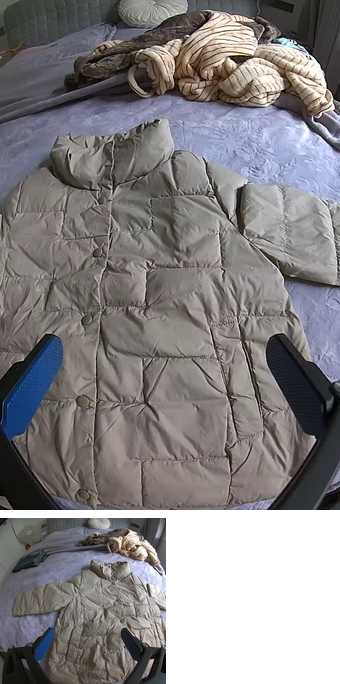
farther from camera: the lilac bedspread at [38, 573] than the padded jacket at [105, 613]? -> yep
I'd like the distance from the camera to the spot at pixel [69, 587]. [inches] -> approx. 14.9 in
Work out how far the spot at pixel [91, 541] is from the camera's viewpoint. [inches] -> approx. 20.9 in
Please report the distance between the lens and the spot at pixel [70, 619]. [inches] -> approx. 12.5 in
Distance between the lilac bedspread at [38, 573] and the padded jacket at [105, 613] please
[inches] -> approx. 20.4 in
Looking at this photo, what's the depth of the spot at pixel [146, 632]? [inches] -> approx. 9.1 in
